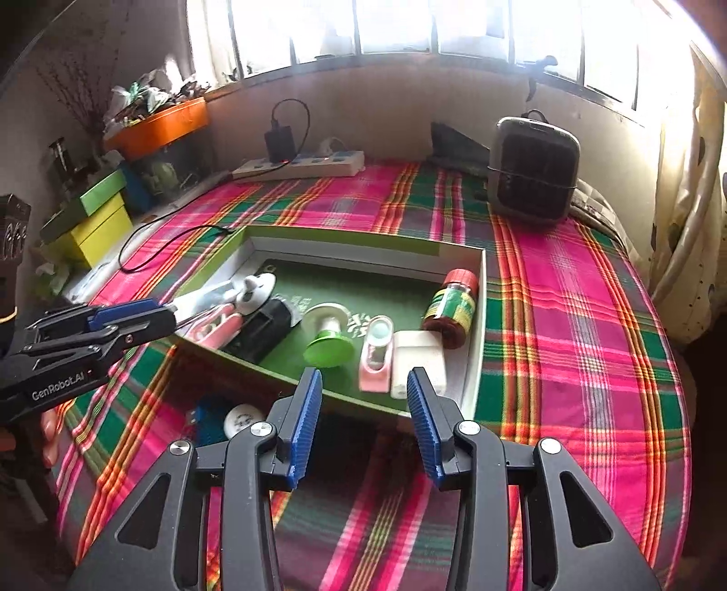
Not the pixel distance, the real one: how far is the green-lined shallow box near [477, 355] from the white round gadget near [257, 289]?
174 millimeters
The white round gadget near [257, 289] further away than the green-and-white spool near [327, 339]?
yes
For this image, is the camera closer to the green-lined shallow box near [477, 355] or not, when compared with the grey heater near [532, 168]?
yes
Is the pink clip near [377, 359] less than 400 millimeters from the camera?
yes
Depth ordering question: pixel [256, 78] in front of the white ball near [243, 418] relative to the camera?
no
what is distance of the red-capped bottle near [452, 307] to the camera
178 millimeters
